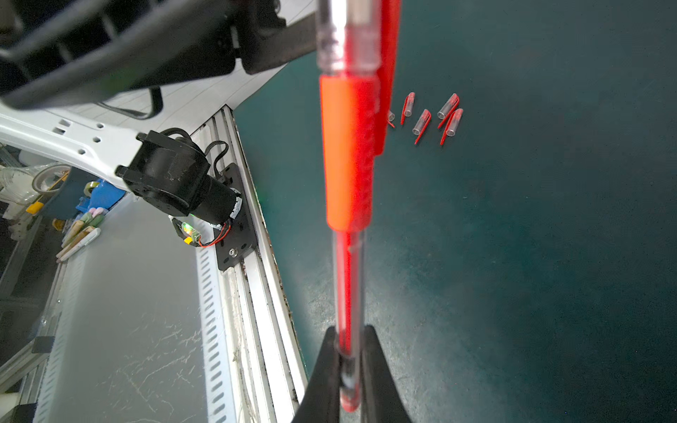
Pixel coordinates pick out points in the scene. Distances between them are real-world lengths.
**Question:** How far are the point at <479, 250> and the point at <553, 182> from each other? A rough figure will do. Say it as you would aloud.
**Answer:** ninety-six millimetres

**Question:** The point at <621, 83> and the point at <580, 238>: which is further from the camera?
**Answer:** the point at <621, 83>

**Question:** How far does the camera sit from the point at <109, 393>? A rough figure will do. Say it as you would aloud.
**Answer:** three hundred fifty-six millimetres

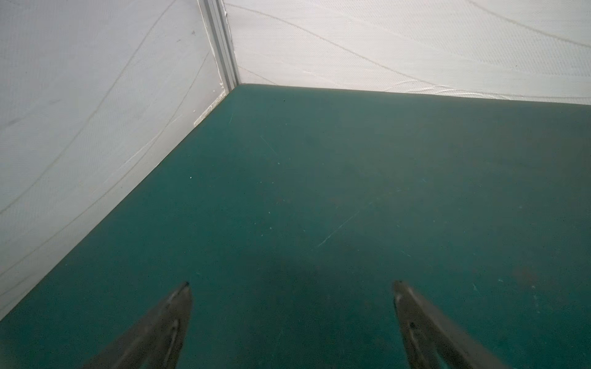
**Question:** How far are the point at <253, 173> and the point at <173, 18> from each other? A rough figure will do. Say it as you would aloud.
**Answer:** two hundred ninety-one millimetres

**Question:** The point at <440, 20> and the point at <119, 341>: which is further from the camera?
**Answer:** the point at <440, 20>

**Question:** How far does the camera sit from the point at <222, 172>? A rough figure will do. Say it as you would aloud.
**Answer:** two hundred sixty-three millimetres

